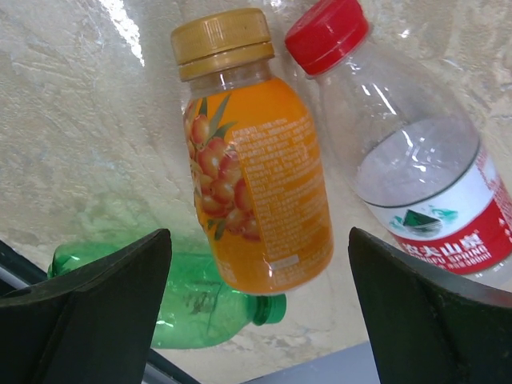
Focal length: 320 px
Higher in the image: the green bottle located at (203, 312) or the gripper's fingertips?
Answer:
The gripper's fingertips
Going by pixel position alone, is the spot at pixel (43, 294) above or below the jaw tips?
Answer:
Below
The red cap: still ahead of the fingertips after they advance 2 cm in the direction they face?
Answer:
Yes
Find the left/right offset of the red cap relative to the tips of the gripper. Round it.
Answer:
Right: 3 cm
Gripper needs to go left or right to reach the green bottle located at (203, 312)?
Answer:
Left
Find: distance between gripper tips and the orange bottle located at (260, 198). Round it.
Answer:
3 cm
